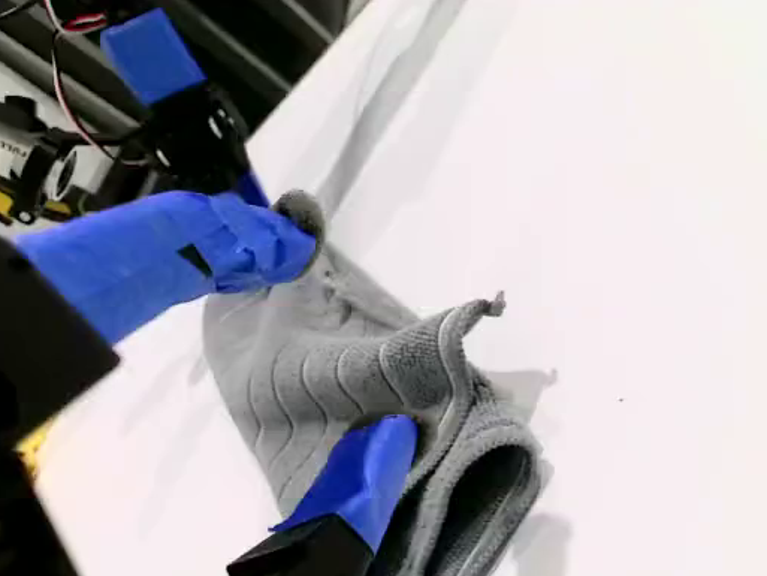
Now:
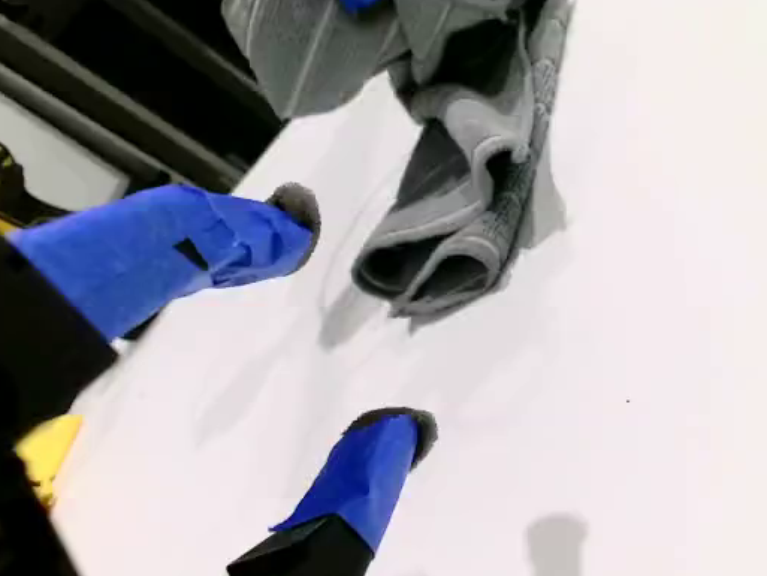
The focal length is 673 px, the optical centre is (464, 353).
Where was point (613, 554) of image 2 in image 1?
[600, 555]
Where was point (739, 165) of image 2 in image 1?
[735, 169]
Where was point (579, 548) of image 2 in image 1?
[566, 548]
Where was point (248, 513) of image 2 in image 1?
[233, 503]
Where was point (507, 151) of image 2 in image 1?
moved
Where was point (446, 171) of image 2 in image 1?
moved
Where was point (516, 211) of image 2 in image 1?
moved
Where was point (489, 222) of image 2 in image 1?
moved
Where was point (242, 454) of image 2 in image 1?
[227, 442]
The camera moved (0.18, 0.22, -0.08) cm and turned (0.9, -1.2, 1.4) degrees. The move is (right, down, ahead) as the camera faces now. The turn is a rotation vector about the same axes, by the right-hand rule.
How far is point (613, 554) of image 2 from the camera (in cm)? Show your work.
Match in image 1: (600, 555)
Lens distortion: small
Corrected for the turn = (600, 555) rotated by (-0.9, 1.2, -1.4) degrees = (621, 564)
Parallax in y = 564 - 554 = 10 px
Pixels from centre = 564 - 353 = 211 px
Depth = (focal length * move down - pixels from centre * move ahead) / parallax = (673 * 0.22 - 211 * (-0.08)) / 10 = (148.06 - (-16.88)) / 10 = 164.94 / 10 = 16.5 cm
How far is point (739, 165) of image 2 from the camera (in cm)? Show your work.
Match in image 1: (735, 169)
Lens distortion: small
Corrected for the turn = (735, 169) rotated by (-0.9, 1.2, -1.4) degrees = (746, 172)
Parallax in x = 746 - 739 = 7 px, too small to triangulate
Depth by eye ≈ 20.2 cm
